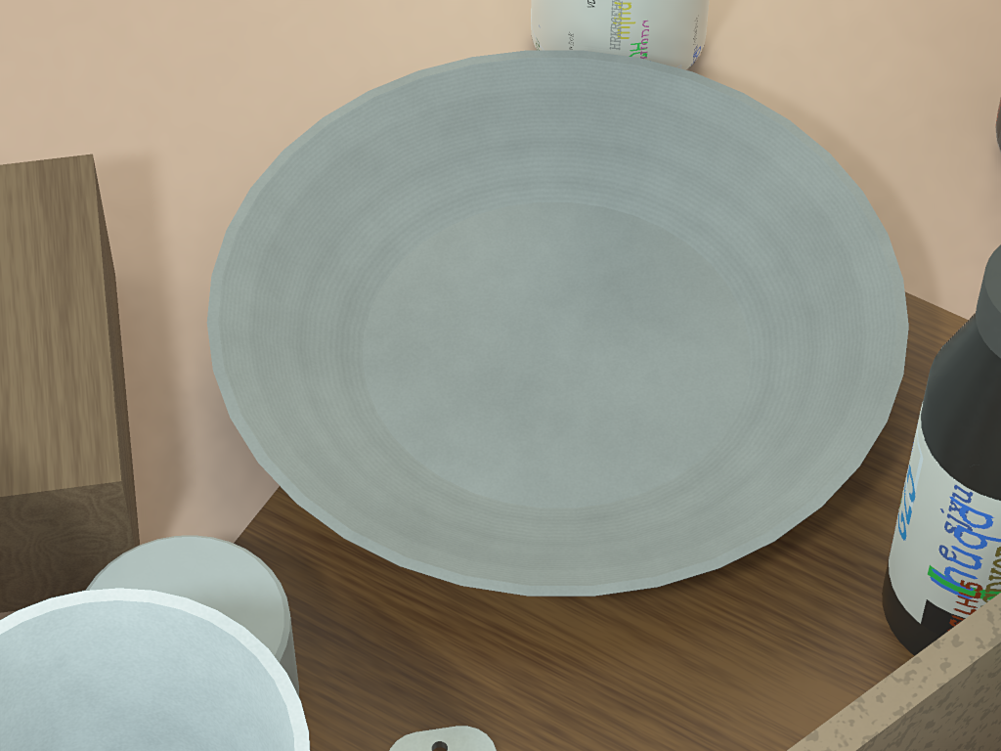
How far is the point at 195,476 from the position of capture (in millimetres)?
683

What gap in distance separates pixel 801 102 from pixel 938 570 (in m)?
0.198

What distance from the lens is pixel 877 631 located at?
652 mm

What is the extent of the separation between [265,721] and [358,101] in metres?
0.245

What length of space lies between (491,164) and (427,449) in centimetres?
9.8

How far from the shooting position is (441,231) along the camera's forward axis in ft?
2.387

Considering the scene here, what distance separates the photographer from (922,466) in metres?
0.599

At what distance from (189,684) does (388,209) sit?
0.693ft

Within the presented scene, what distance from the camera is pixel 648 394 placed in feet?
2.272

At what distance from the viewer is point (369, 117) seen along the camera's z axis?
0.729 meters

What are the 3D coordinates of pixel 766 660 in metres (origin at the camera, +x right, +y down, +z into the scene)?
(0.067, 0.072, 0.647)

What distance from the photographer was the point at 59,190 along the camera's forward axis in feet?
2.221

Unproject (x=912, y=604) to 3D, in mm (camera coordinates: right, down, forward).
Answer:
(102, 57, 634)

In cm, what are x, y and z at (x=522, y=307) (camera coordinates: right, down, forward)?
(0.6, -1.9, 71.1)

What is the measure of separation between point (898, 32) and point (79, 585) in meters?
0.307

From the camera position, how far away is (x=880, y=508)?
67.5 cm

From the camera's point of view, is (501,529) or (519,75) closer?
(501,529)

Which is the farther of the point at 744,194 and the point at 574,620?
the point at 744,194

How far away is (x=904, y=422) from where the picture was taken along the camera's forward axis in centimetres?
69.2

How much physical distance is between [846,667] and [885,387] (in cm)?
7.5
